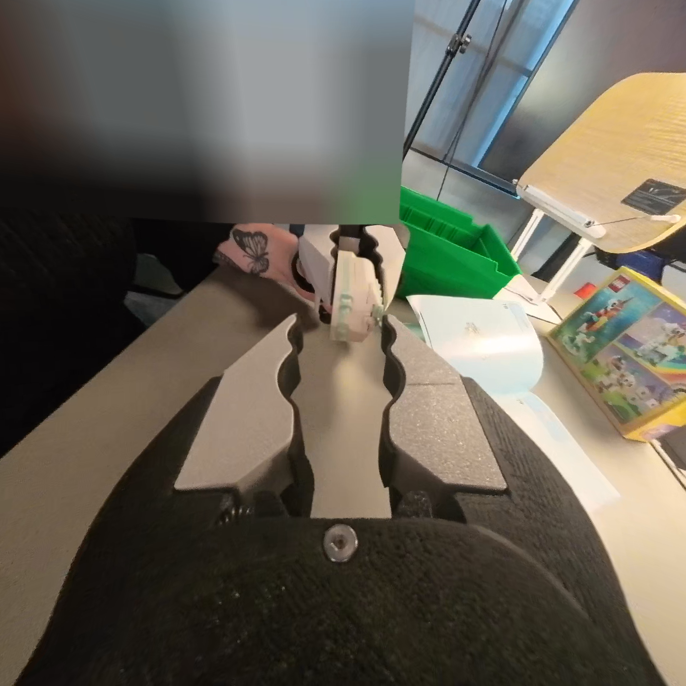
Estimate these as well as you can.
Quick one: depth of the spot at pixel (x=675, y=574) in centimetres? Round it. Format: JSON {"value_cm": 24}
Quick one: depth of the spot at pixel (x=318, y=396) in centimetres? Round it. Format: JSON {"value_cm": 25}
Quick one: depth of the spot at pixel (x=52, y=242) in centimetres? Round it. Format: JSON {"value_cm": 19}
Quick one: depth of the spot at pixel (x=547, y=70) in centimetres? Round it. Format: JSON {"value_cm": 106}
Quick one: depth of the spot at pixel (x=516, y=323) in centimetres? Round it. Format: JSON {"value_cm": 35}
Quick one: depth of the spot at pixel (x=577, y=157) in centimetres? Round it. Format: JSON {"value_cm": 53}
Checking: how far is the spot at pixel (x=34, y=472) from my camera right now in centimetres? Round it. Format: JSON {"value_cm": 15}
